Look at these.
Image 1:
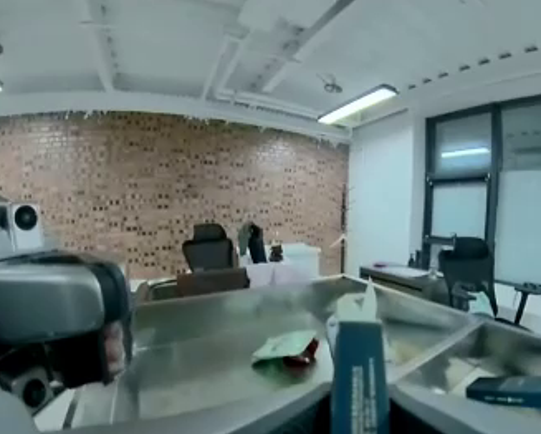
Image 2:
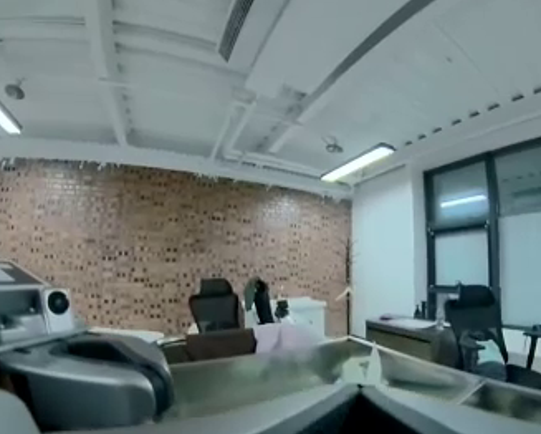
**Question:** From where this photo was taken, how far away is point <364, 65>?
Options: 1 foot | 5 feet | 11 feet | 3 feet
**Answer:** 5 feet

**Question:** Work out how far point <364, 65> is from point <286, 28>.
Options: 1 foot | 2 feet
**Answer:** 2 feet

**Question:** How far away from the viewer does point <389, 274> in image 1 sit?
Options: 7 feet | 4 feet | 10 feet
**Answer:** 7 feet

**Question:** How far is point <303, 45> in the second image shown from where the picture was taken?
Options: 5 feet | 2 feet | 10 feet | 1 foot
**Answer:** 5 feet

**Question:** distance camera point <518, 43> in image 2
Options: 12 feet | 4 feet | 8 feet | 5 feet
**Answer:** 4 feet

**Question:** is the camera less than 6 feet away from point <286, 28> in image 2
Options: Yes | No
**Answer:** Yes

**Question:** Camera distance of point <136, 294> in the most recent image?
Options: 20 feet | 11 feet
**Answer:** 11 feet

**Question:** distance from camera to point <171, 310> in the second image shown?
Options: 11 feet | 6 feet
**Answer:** 11 feet

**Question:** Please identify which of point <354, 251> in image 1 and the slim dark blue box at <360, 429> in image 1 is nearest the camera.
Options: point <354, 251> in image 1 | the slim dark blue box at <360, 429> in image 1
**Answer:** the slim dark blue box at <360, 429> in image 1

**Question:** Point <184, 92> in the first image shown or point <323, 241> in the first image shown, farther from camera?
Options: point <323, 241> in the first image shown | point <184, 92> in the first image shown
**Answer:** point <323, 241> in the first image shown

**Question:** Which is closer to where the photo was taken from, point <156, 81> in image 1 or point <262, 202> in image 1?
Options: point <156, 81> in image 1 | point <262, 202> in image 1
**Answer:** point <156, 81> in image 1

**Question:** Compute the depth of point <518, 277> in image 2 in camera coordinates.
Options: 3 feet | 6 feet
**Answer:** 6 feet

